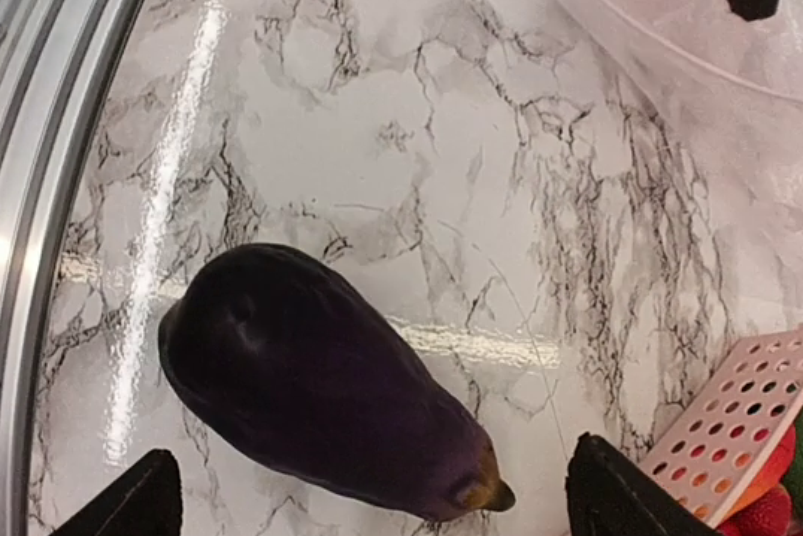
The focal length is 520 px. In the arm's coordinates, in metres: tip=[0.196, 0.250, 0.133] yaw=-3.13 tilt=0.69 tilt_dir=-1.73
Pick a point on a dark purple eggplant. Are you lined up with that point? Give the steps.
Dark purple eggplant: pixel (276, 351)
Spot straight below the gripper: (345, 434)
Offset right in the picture ~ -0.020 m
Offset up in the picture ~ 0.025 m
Picture right, in the arm's axes = (cos(yaw), sin(yaw)) = (cos(-3.13), sin(-3.13)) = (-1.000, -0.012)
Picture up, in the arm's axes = (-sin(yaw), cos(yaw)) = (0.012, -1.000)
Move = offset right * picture right + offset up * picture up = -0.020 * (-1.000, -0.012) + 0.025 * (0.012, -1.000) = (0.020, -0.025) m
New position = tip + move = (0.196, 0.250) + (0.020, -0.025) = (0.216, 0.225) m
Distance to move = sqrt(0.020**2 + (-0.025)**2) = 0.032 m
Lined up (within 0.02 m)? 0.032 >= 0.02, so no
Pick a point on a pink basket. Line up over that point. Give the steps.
Pink basket: pixel (708, 459)
Spot straight below the gripper: (345, 434)
Offset right in the picture ~ 0.164 m
Offset up in the picture ~ -0.037 m
Picture right, in the arm's axes = (cos(yaw), sin(yaw)) = (cos(-3.13), sin(-3.13)) = (-1.000, -0.012)
Picture up, in the arm's axes = (-sin(yaw), cos(yaw)) = (0.012, -1.000)
Move = offset right * picture right + offset up * picture up = 0.164 * (-1.000, -0.012) + (-0.037) * (0.012, -1.000) = (-0.164, 0.035) m
New position = tip + move = (0.196, 0.250) + (-0.164, 0.035) = (0.032, 0.285) m
Distance to move = sqrt((-0.164)**2 + 0.035**2) = 0.168 m
Lined up already (within 0.02 m)? 0.168 >= 0.02, so no
